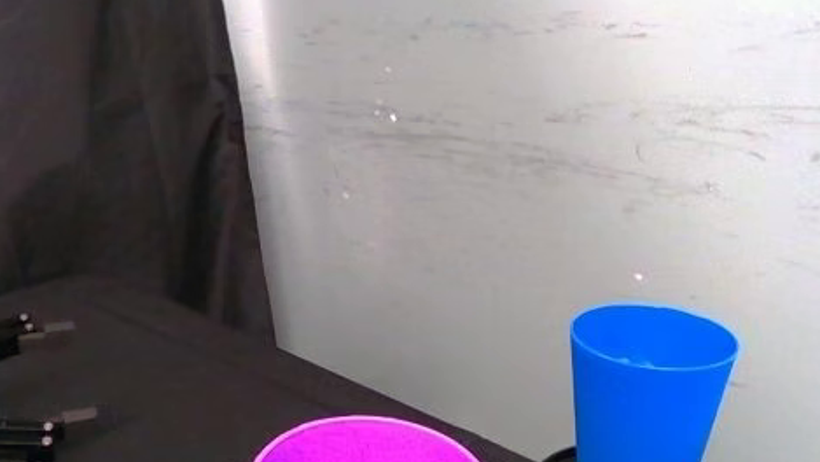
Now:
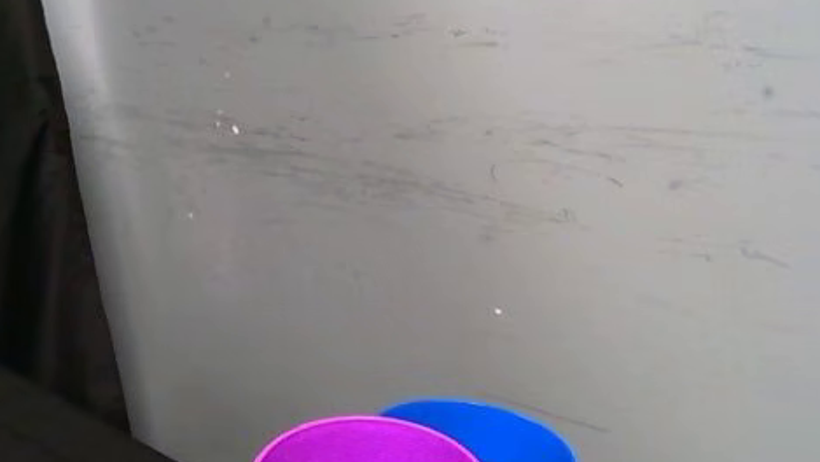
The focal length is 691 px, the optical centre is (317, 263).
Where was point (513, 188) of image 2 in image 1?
[657, 163]
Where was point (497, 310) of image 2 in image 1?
[637, 275]
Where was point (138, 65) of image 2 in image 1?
[304, 62]
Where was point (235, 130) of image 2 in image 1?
[392, 118]
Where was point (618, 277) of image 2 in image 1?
[758, 243]
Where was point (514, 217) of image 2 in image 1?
[658, 190]
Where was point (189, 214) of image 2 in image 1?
[345, 194]
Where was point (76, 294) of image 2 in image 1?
[241, 265]
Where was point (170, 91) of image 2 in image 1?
[332, 85]
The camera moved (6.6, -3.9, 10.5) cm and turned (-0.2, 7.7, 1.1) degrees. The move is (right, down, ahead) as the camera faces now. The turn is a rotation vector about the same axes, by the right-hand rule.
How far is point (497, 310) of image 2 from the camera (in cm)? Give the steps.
In image 1: (637, 275)
Lens distortion: small
With the camera's turn undone = (637, 275) rotated by (0.2, -7.7, -1.1) degrees = (530, 267)
Shift in y = 267 - 310 = -43 px
Pixels from centre = 267 - 263 = 4 px
Depth = (focal length * move down - pixels from centre * move ahead) / shift = (691 * (-3.9) - 4 * 10.5) / (-43) = (-2694.9 - 42) / (-43) = -2736.9 / (-43) = 63.6 cm
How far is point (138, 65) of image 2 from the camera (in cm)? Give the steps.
In image 1: (304, 62)
Lens distortion: small
With the camera's turn undone = (304, 62) rotated by (0.2, -7.7, -1.1) degrees = (206, 58)
Shift in x = 206 - 138 = 68 px
Pixels from centre = 206 - 317 = -111 px
Depth = (focal length * move right - pixels from centre * move ahead) / shift = (691 * 6.6 - (-111) * 10.5) / 68 = (4560.6 - (-1165.5)) / 68 = 5726.1 / 68 = 84.2 cm
